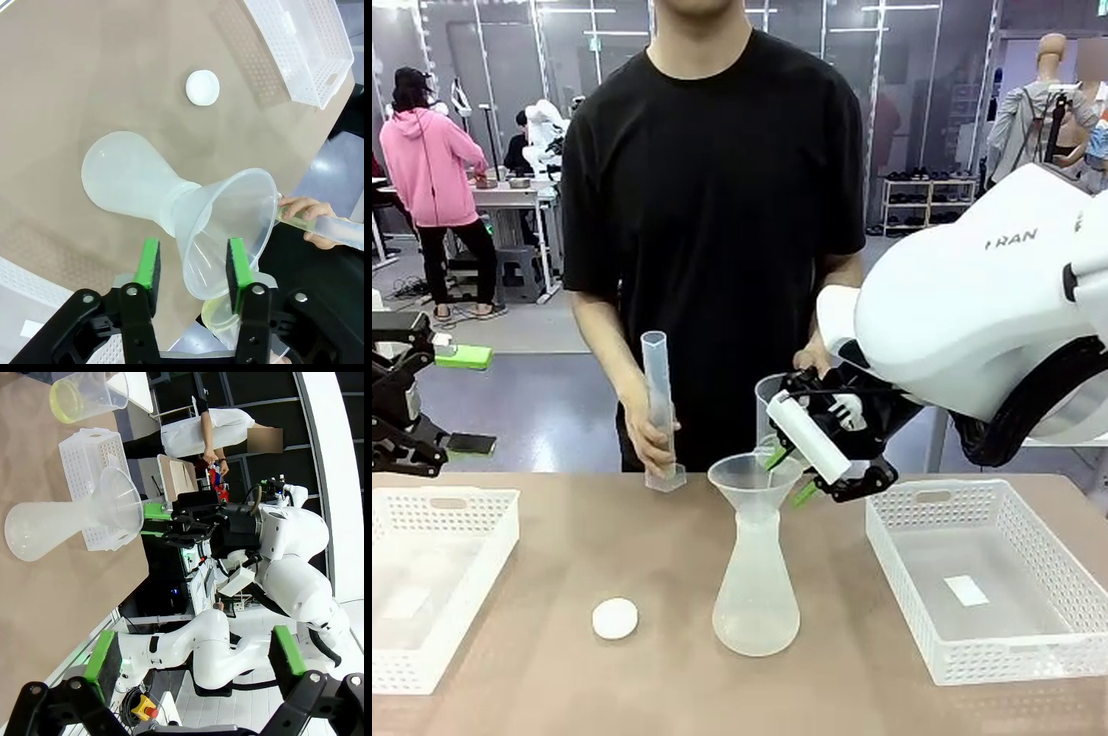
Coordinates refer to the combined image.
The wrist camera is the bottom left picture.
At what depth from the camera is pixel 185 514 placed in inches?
15.26

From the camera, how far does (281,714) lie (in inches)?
3.18

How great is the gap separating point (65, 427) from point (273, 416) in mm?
4671

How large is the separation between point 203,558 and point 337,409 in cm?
398.5

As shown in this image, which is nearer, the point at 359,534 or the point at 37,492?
the point at 37,492

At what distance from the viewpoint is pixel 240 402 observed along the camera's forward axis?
4.367 metres

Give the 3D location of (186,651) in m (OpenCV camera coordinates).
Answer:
(0.013, 0.297, 0.802)

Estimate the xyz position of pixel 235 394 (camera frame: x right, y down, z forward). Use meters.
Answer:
(0.936, -2.909, 4.343)

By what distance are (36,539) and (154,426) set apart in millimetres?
4433

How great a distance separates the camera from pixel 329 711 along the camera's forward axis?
0.090 metres

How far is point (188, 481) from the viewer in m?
2.400

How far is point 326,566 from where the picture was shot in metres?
4.657

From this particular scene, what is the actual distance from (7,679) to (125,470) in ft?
1.978

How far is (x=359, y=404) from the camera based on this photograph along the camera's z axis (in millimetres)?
3598

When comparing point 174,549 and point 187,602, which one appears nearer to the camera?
point 174,549

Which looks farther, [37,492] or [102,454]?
[102,454]

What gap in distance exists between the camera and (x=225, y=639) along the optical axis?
75.5 cm

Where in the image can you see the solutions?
[69, 401]
